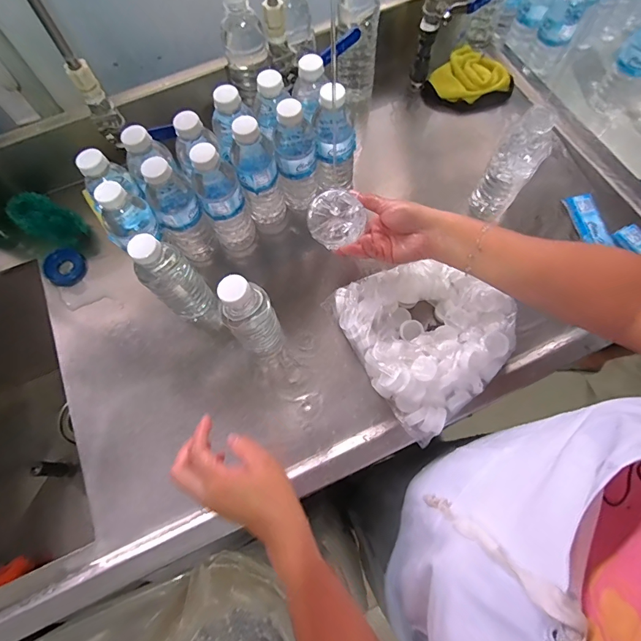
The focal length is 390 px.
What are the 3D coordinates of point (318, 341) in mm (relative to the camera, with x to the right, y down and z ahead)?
(-2, 29, 542)

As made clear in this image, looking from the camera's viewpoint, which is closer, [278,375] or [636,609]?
[636,609]

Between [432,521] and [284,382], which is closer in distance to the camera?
[432,521]

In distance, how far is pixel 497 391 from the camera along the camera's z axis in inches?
19.75

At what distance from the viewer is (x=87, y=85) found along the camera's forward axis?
465mm

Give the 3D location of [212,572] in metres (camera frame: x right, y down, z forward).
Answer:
(-0.161, 0.376, 0.582)

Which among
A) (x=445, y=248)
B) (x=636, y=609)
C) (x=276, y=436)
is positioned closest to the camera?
(x=636, y=609)

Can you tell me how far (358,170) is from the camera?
2.711 ft

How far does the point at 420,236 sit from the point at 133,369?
16.53 inches

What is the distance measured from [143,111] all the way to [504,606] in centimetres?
90.2

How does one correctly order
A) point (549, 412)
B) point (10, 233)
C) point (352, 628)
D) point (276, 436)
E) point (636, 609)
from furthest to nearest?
point (549, 412) → point (10, 233) → point (276, 436) → point (352, 628) → point (636, 609)

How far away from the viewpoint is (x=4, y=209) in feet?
1.973

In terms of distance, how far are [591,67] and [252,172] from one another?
0.758m

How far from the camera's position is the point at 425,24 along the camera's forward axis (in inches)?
23.60

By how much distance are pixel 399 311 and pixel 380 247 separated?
98mm

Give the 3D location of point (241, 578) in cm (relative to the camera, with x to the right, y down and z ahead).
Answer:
(-11.4, 37.5, 56.5)

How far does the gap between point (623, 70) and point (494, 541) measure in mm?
773

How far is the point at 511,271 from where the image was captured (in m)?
0.412

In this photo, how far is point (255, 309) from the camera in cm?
41.5

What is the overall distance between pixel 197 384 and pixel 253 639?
1.403 feet

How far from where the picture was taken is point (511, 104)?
2.316 ft

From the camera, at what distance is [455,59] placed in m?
0.667
